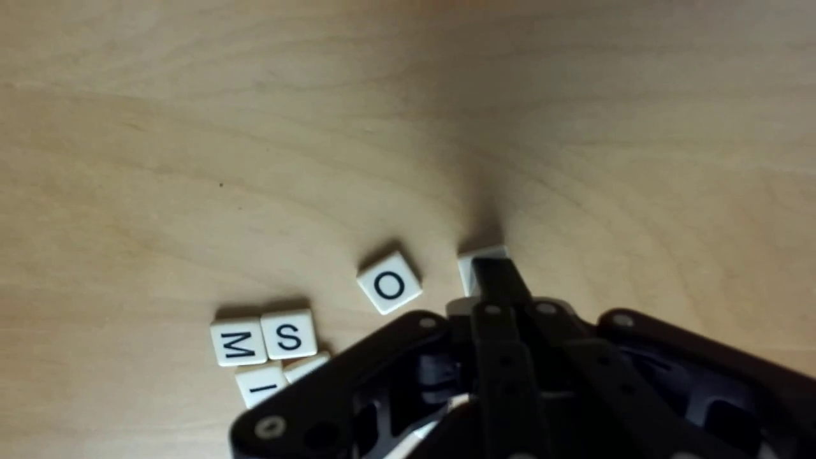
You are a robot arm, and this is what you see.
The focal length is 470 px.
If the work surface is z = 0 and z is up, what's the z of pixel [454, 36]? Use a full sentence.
Relative to the work surface, the height of pixel [454, 36] is 0.0 centimetres.
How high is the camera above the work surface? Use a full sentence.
The lens's height over the work surface is 15.9 centimetres.
